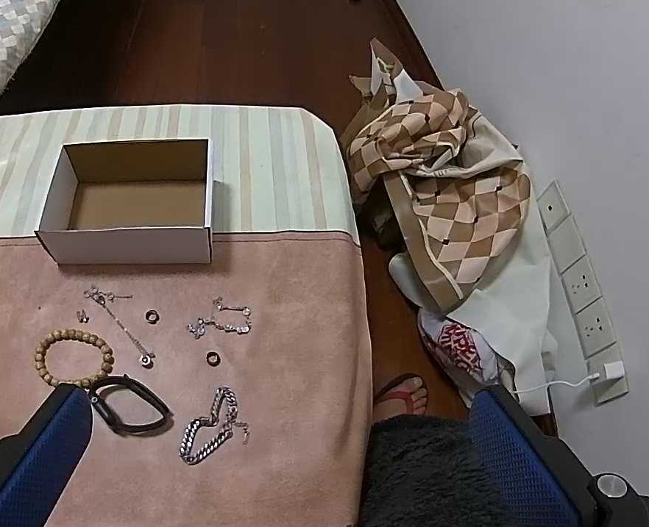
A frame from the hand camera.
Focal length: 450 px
What is the depth value of the point at (76, 128) (inches)? No need to be exact. Format: JSON

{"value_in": 21}

How much distance separates the camera from the point at (150, 195) (inches)? No need to be exact. Format: JSON

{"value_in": 20}

Looking at this photo, what's the depth of the point at (364, 216) (inches)? No need to be exact. Format: JSON

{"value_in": 40}

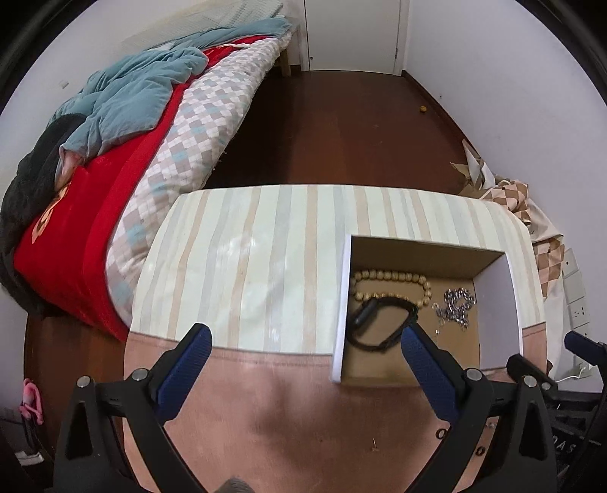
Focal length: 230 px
What is the depth value of the point at (433, 358) (inches)? No need to be exact. Format: JSON

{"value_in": 3}

How much distance separates the camera from the point at (343, 146) (inches)? No need to be exact. Format: JSON

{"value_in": 41}

Looking at this photo, what's the depth of the point at (307, 90) (inches)? No need to be exact. Format: JSON

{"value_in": 54}

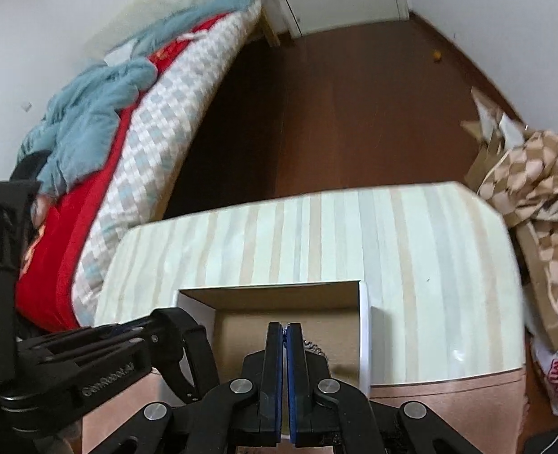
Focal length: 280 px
What is the depth value of the point at (221, 49) (inches)? No need to be exact. Format: JSON

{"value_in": 36}

How much distance separates the camera from the point at (416, 171) (inches)? No need to be exact. Format: JSON

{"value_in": 33}

Looking at this photo, what's the depth of the point at (319, 72) (inches)? No need to be exact. Format: JSON

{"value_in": 53}

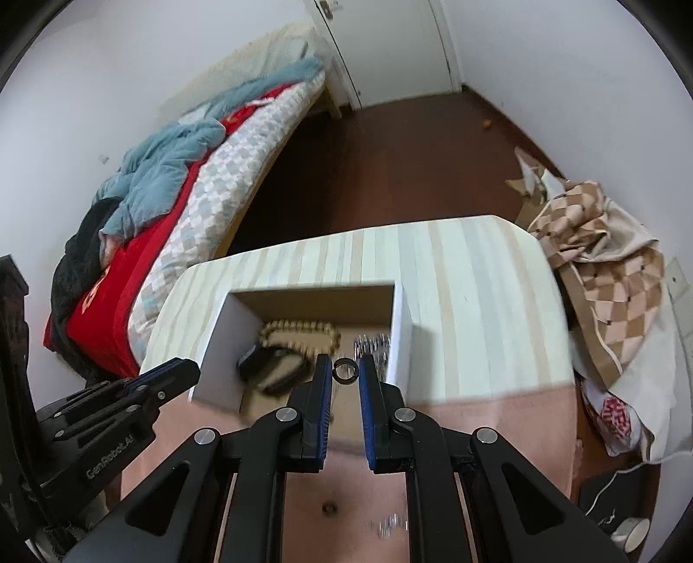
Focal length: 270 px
What is the depth value of the point at (277, 295) (inches)? No need to be exact. Format: JSON

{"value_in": 10}

How much distance separates the camera from the point at (512, 279) (inches)? No need to be exact. Format: JSON

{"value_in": 9}

Looking at this photo, what's the depth of the point at (476, 88) (inches)? No need to be exact. Format: JSON

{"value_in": 51}

